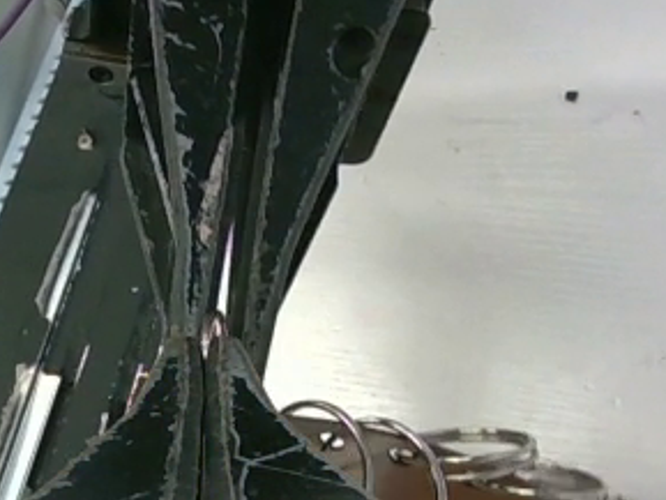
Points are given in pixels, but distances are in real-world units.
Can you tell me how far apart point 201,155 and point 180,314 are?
0.097ft

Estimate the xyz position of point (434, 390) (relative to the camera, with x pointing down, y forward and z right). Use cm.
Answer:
(5.7, 37.5, 4.0)

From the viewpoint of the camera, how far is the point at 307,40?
15.2 centimetres

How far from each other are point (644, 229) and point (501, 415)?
10.1 centimetres

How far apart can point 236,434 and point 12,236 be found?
0.384m

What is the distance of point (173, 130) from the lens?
15.6 cm

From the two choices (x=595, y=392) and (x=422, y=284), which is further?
(x=422, y=284)

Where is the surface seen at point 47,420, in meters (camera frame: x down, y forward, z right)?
(0.078, 0.397, -0.130)

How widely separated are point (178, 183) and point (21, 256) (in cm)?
31.1

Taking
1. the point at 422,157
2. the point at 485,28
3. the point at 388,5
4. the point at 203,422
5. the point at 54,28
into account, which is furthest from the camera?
the point at 54,28

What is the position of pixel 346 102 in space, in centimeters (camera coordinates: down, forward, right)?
(-2.6, 15.7, 0.2)

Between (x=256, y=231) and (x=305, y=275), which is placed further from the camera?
(x=305, y=275)

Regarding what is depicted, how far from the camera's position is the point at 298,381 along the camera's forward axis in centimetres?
38.8

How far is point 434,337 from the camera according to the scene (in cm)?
38.6

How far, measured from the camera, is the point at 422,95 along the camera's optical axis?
447 mm

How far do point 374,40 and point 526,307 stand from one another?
0.814ft

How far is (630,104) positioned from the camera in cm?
42.2

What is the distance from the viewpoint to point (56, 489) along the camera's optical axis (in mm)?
81

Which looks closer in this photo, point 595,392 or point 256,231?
point 256,231

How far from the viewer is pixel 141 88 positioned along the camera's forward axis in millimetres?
165

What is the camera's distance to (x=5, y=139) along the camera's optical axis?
484mm

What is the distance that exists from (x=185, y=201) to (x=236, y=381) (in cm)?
5.1

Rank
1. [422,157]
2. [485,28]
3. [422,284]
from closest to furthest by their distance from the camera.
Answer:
[422,284] < [422,157] < [485,28]
